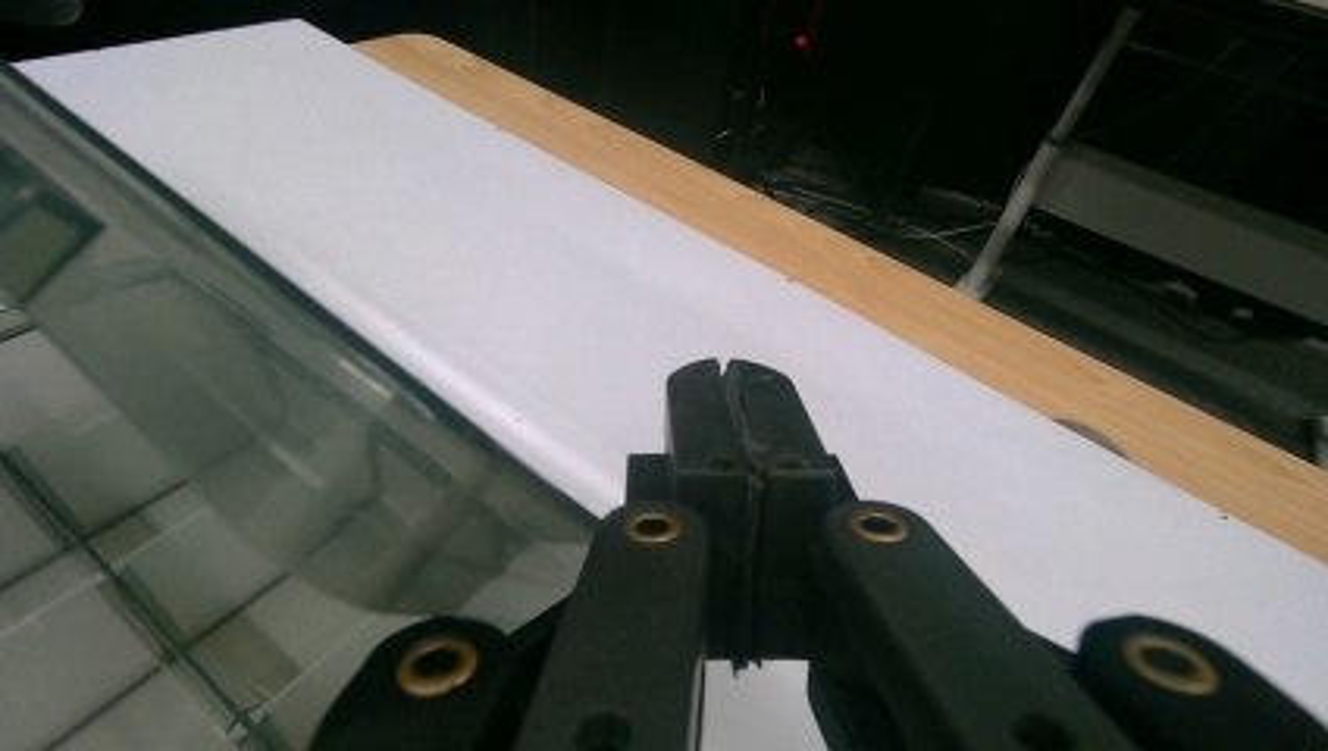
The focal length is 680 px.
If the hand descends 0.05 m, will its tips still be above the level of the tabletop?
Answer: Yep.
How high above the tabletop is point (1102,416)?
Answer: Its height is 0.000 m.
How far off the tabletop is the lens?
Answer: The camera is at 0.165 m.
